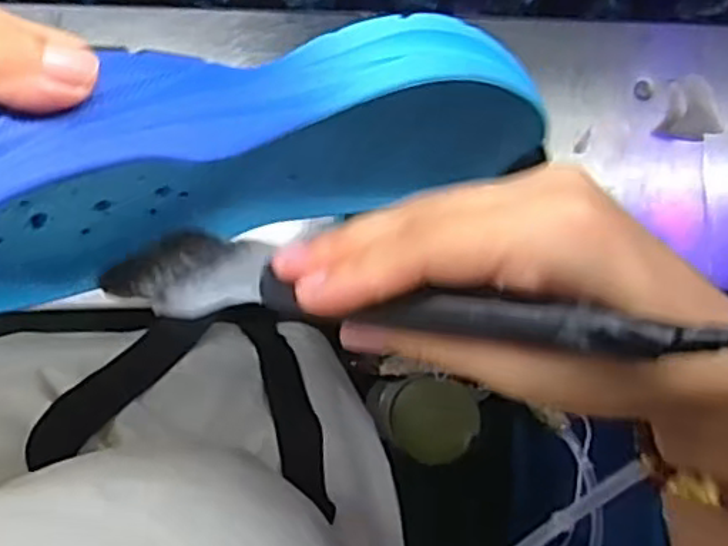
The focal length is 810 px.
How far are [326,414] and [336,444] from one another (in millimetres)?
28

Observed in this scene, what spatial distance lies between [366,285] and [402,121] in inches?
4.63

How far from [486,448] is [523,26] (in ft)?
1.224

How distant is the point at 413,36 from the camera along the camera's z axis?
262 mm

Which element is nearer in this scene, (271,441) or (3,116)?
(3,116)

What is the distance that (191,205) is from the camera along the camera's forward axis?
0.887 ft

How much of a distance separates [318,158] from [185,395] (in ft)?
0.819

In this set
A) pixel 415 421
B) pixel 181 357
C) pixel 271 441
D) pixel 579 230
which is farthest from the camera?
pixel 415 421

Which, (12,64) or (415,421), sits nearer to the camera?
(12,64)

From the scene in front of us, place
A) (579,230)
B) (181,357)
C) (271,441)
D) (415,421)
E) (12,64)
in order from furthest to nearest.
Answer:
1. (415,421)
2. (181,357)
3. (271,441)
4. (579,230)
5. (12,64)

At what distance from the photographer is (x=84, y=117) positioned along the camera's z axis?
0.197 m

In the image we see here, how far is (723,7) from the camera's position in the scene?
0.830m

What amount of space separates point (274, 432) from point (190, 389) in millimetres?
67

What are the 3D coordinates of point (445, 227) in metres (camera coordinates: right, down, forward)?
(0.020, -0.012, 0.214)

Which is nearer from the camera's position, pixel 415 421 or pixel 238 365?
pixel 238 365

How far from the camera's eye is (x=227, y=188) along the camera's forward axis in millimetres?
279

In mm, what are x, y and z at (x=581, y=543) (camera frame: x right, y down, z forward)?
(133, 169, 532)

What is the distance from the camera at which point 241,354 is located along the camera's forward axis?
0.591m

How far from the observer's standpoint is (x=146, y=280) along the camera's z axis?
0.829 ft

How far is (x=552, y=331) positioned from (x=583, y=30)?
1.911 ft

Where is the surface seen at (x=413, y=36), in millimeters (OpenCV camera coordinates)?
(15, -76, 262)

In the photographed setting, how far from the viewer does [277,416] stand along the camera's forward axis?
508mm

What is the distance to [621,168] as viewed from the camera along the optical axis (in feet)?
2.415
